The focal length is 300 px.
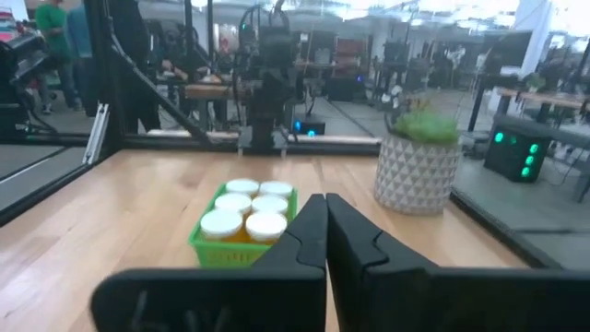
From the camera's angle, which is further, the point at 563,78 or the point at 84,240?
the point at 563,78

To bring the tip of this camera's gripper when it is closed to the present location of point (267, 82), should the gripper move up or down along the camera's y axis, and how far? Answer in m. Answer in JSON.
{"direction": "up", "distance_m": 0.173}

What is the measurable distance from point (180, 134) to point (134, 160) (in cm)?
15.8

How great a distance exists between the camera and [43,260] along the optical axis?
35.0 cm

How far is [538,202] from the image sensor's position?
8.919 feet

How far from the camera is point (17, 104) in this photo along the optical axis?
71.1 centimetres

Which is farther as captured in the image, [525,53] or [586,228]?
[525,53]

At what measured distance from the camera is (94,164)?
2.114 ft

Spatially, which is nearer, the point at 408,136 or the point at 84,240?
the point at 84,240

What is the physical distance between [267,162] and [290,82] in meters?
0.220

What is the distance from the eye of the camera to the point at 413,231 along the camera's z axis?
0.460 m

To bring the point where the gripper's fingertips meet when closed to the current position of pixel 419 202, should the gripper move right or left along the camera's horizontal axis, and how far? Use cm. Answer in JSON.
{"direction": "right", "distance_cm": 19.9}

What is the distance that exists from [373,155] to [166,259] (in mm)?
582

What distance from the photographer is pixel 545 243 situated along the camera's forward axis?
210.1 centimetres

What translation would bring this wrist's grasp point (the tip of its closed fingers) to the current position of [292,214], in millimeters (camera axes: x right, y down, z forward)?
(-12, 44, 274)

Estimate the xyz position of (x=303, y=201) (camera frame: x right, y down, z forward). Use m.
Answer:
(0.017, 0.064, 0.533)

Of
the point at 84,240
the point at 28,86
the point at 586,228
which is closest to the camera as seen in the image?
the point at 84,240

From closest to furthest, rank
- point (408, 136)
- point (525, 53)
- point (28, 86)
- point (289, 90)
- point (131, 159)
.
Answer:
1. point (408, 136)
2. point (289, 90)
3. point (131, 159)
4. point (28, 86)
5. point (525, 53)

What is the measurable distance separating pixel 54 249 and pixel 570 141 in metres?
3.825

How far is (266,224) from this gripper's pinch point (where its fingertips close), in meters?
0.230

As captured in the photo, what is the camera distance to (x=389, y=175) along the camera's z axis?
20.22 inches

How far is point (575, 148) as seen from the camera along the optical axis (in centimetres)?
291.9

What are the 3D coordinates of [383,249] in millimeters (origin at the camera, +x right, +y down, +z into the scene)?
(20, 19, 67)

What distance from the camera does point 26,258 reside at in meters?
0.352

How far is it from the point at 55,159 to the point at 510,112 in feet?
13.506

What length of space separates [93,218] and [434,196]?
20.98 inches

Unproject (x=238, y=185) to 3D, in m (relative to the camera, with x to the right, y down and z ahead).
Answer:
(-0.077, 0.029, 0.416)
